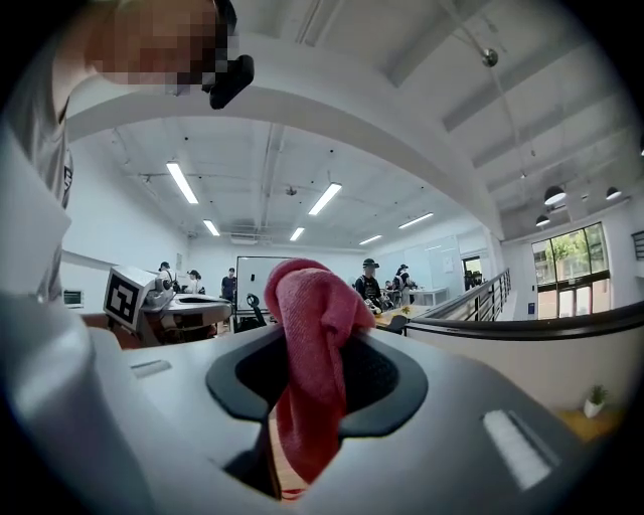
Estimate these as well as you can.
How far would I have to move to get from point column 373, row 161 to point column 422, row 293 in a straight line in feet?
About 13.2 ft
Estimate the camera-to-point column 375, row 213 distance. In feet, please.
About 18.1 ft
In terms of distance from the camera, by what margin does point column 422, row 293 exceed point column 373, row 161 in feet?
About 3.7 ft
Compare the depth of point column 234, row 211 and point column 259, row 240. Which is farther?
Point column 259, row 240
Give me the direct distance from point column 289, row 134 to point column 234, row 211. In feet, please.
About 10.2 ft
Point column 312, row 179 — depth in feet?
About 11.6 ft
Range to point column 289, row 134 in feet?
About 7.3 ft
